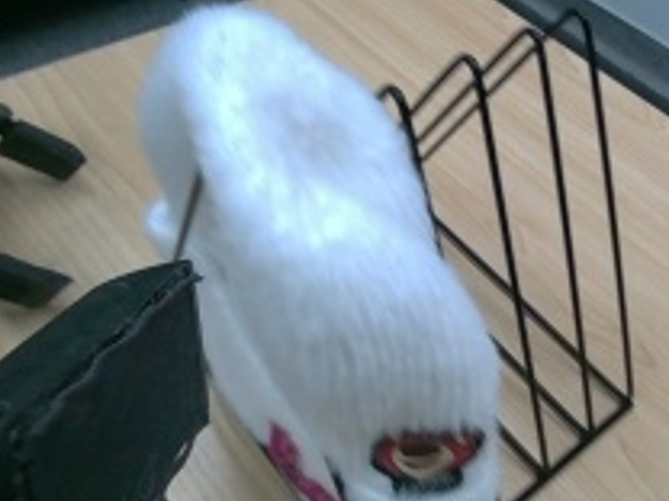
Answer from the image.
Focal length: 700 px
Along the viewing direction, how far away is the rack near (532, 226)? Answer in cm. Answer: 41.8 cm
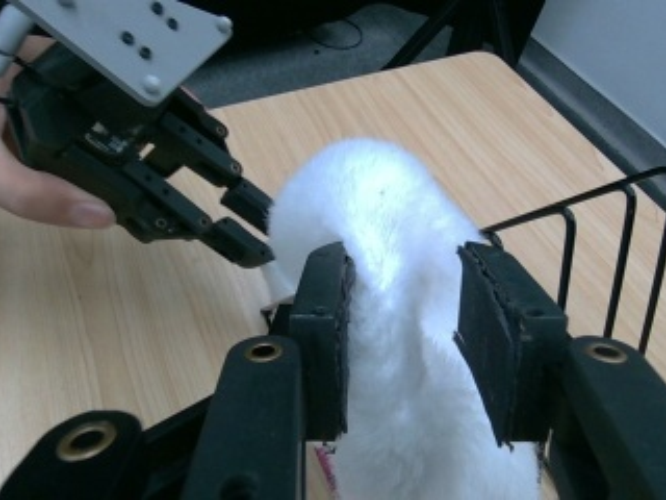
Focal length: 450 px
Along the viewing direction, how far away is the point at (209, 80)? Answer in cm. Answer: 149.5 cm
